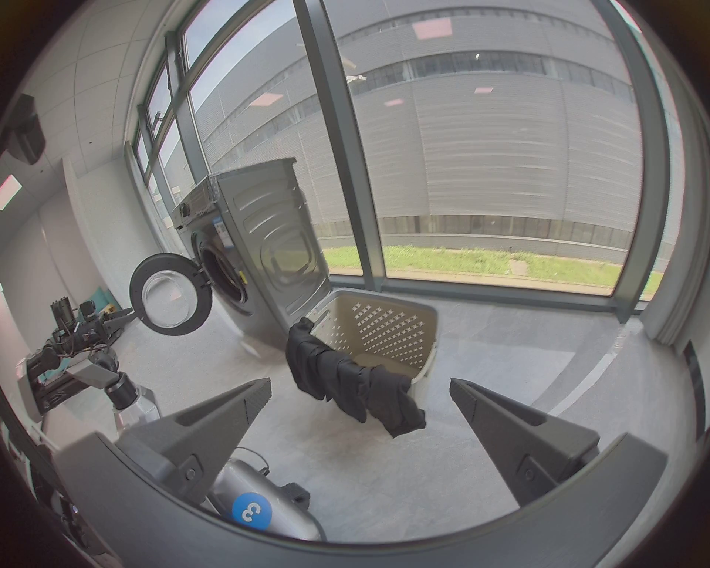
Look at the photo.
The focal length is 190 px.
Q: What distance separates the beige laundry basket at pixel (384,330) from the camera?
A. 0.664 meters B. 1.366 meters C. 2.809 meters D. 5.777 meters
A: A
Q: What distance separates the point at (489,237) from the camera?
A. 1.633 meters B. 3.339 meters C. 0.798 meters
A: C
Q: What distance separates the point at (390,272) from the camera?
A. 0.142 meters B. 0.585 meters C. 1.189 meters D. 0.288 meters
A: C
